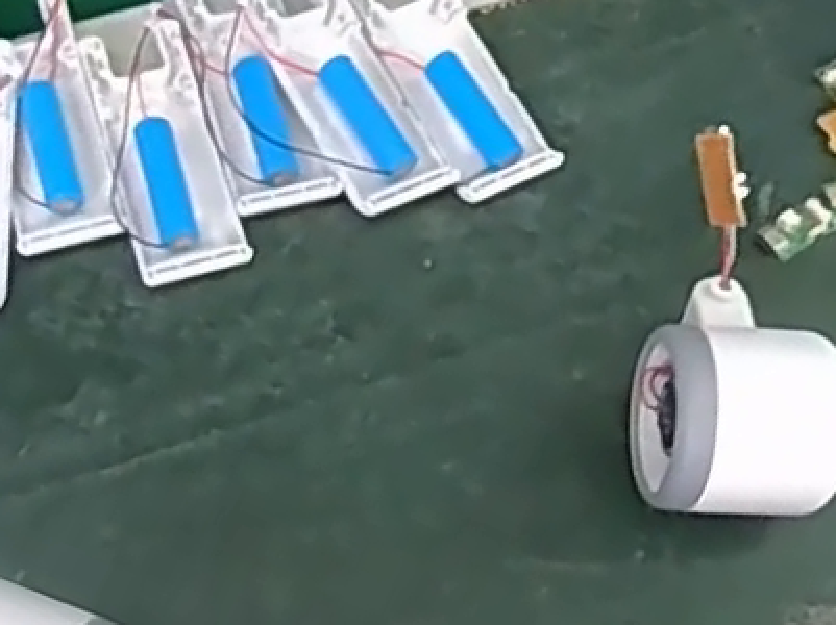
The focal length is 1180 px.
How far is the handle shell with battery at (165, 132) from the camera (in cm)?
43.2
